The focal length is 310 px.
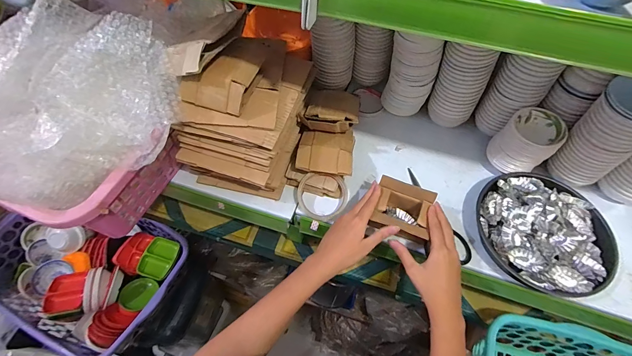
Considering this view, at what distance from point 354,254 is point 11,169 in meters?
0.451

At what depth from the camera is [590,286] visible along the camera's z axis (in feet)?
1.526

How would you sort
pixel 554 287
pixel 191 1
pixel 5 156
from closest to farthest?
1. pixel 5 156
2. pixel 554 287
3. pixel 191 1

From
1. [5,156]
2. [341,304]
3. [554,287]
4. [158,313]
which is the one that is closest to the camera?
[5,156]

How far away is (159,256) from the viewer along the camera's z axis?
791mm

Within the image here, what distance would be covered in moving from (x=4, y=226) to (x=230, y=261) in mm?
559

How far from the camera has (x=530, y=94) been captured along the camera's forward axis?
548mm

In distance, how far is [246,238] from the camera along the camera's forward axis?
677 mm

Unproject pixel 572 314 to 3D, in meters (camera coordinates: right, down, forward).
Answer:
(0.439, 0.232, 0.529)

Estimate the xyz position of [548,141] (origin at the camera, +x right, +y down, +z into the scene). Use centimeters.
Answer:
(41.1, -6.5, 54.7)

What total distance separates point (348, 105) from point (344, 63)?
0.326ft

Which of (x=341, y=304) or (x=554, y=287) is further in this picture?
(x=341, y=304)

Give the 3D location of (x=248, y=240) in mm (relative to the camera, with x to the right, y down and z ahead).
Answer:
(-148, 135, 676)

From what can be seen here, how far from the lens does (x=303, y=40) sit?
0.756m

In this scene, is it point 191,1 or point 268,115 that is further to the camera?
point 191,1

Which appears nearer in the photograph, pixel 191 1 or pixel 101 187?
pixel 101 187

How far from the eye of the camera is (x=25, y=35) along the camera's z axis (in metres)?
0.402

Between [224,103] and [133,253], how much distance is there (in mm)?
557

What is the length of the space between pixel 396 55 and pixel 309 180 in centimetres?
28.7

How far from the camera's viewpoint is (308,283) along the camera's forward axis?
457 millimetres

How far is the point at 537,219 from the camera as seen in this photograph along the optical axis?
0.512m

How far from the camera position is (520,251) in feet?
1.648

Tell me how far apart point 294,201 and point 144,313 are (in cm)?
44.0
